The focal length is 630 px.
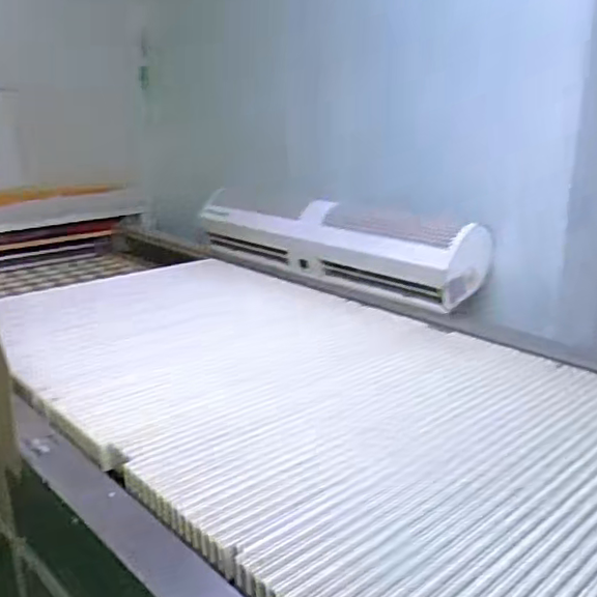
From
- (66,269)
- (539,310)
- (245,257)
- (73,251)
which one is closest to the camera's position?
(539,310)

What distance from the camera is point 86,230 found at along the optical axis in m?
2.575

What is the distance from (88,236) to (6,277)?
0.394 metres

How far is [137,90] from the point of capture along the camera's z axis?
261.7cm

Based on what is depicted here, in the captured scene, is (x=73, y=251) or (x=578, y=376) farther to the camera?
(x=73, y=251)

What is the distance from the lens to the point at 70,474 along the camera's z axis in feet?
2.638

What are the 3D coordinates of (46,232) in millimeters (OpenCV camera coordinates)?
(-1033, -269, 2591)

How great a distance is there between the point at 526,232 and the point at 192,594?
1151 mm

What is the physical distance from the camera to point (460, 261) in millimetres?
1399

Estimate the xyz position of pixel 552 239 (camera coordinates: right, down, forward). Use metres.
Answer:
(0.555, -0.128, 1.379)

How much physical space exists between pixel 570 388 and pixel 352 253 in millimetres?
649

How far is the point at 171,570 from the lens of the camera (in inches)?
24.83

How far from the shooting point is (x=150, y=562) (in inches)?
25.35

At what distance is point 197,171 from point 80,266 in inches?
25.63

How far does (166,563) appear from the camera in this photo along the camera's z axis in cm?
64.2

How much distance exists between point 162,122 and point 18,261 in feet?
2.657

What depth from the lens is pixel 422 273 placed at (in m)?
1.421

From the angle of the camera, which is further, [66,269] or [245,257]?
[66,269]

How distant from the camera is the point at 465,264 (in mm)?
1415

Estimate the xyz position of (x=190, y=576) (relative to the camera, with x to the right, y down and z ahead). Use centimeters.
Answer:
(-10.7, 27.4, 62.4)

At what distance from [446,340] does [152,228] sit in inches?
57.77

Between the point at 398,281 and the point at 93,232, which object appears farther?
the point at 93,232

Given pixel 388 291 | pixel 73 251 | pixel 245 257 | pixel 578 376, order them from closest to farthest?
pixel 578 376 → pixel 388 291 → pixel 245 257 → pixel 73 251
